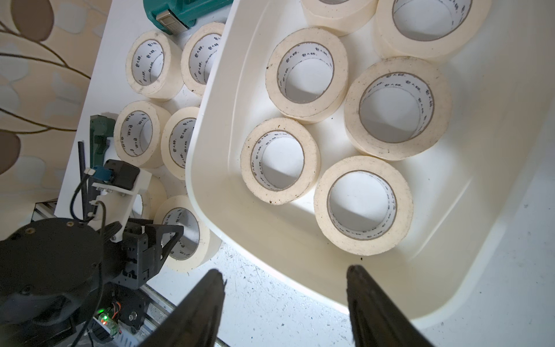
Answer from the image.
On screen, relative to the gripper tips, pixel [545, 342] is lower.
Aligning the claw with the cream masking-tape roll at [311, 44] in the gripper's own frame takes 1.6 inches right and 4.5 inches up.
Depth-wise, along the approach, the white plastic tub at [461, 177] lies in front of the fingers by 5.9 inches.
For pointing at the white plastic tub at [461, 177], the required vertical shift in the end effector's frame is down.
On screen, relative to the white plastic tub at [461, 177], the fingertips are lower.
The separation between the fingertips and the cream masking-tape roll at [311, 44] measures 11.0 inches.
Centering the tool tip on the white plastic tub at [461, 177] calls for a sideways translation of 8.7 inches right.
